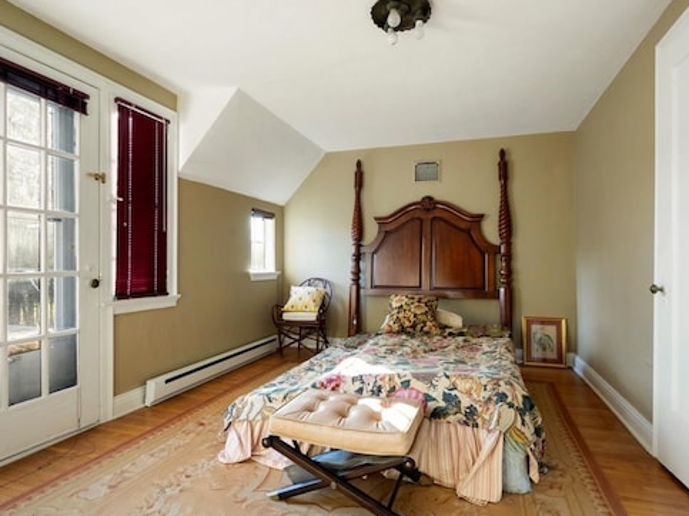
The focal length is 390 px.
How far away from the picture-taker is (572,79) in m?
2.96

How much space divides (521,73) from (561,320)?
2.51 meters

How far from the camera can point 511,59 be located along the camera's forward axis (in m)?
2.68

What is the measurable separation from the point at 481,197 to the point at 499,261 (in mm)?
755

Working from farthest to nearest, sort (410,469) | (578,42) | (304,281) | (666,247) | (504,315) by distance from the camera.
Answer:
1. (304,281)
2. (504,315)
3. (578,42)
4. (666,247)
5. (410,469)

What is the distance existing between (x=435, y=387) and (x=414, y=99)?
2470mm

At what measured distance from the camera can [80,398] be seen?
8.41ft

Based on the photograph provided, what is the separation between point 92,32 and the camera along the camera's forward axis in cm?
246

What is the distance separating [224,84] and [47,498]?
9.51 ft

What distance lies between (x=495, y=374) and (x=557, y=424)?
872mm

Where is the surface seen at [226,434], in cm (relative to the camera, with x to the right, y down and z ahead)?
(-71, 106, 231)

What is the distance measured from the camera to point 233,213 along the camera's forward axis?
4.14 metres

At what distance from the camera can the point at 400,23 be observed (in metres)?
2.18

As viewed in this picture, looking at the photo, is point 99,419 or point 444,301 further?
point 444,301

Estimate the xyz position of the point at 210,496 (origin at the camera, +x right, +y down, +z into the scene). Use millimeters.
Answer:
(-635, 1134, 1828)

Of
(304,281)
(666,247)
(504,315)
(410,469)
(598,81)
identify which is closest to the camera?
(410,469)

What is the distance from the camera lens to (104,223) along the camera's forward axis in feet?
8.98

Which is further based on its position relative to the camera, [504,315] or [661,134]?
[504,315]

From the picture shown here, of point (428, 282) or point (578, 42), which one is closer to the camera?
point (578, 42)

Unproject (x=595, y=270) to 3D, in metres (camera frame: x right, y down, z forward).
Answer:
(2.22, 0.11, 3.36)

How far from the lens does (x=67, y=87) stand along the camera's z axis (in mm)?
2496

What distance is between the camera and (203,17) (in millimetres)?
2268

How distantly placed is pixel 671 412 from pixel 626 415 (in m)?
0.70
